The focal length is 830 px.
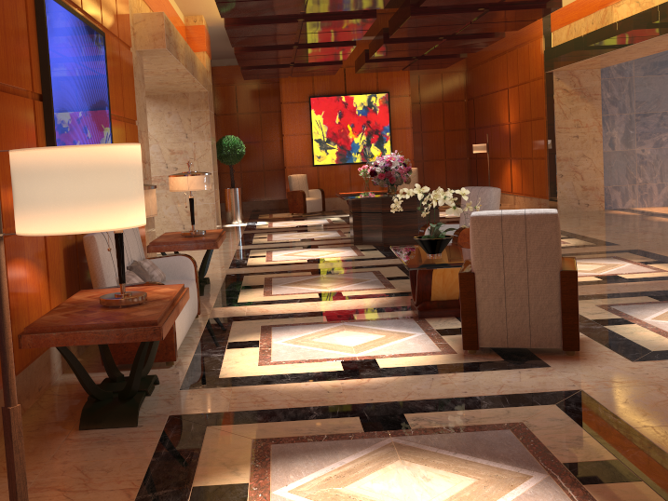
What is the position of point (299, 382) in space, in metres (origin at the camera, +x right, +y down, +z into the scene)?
(-0.21, 0.81, 5.11)

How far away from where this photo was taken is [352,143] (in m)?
20.5

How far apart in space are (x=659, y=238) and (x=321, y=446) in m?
8.70

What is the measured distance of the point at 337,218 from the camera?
18.1 metres

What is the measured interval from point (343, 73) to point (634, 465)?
17.6 metres

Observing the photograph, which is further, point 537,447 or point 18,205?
point 537,447

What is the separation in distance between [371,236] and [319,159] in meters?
8.35

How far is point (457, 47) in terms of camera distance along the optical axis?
51.8ft

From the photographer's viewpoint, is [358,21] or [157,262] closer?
[157,262]

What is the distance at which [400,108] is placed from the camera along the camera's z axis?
20.6 metres

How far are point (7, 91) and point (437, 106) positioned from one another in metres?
19.0

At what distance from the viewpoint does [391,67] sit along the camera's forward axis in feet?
61.2

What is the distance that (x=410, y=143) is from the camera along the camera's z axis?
67.8 feet

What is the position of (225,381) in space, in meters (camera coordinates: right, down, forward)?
(-0.68, 0.82, 5.21)

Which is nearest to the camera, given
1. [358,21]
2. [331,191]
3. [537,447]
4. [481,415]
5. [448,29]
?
[537,447]

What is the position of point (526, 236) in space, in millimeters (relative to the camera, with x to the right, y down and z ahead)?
(1214, -87, 5292)

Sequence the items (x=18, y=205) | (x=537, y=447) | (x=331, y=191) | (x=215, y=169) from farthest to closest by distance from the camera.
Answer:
1. (x=331, y=191)
2. (x=215, y=169)
3. (x=537, y=447)
4. (x=18, y=205)

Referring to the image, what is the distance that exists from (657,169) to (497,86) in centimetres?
462

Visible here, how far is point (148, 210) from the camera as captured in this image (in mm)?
4493

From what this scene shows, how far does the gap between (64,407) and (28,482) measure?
1158mm

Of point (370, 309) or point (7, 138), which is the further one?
point (370, 309)

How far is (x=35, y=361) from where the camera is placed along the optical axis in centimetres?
499

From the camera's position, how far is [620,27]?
1265 cm
